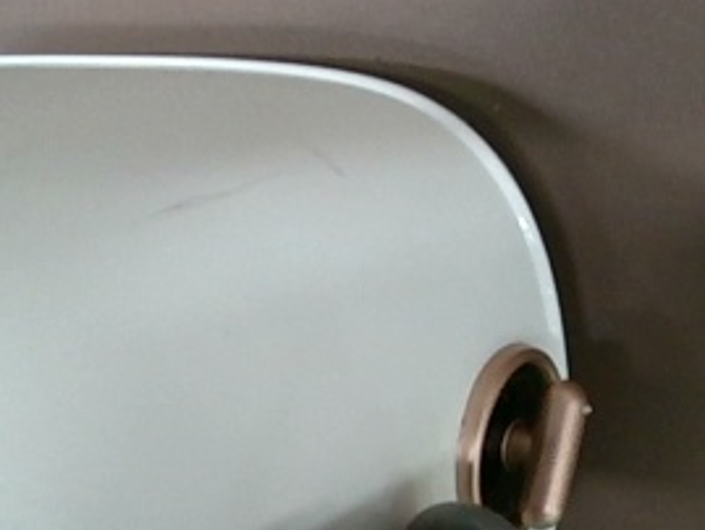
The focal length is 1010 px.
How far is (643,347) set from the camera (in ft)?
0.709

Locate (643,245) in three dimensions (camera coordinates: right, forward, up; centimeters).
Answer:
(6.1, 20.7, 0.4)

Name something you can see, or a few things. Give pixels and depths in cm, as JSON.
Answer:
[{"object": "button", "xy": [556, 452], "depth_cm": 18.6}]

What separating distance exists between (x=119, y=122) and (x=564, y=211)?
0.092 metres

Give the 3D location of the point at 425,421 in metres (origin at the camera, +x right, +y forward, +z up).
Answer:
(0.013, 0.171, -0.026)

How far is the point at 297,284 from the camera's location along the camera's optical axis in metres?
0.160

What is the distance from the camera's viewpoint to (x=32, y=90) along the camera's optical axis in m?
0.214

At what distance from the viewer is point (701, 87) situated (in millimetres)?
188

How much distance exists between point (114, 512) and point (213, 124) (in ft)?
0.268

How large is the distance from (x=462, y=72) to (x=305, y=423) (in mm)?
99

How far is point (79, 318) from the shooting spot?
0.467 ft

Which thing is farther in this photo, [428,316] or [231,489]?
[428,316]

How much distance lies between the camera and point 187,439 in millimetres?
140

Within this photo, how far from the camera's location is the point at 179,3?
0.852 feet

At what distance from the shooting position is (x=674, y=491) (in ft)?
0.738

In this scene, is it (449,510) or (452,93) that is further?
(452,93)

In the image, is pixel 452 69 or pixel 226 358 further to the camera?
pixel 452 69

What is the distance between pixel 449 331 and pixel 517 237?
30 millimetres
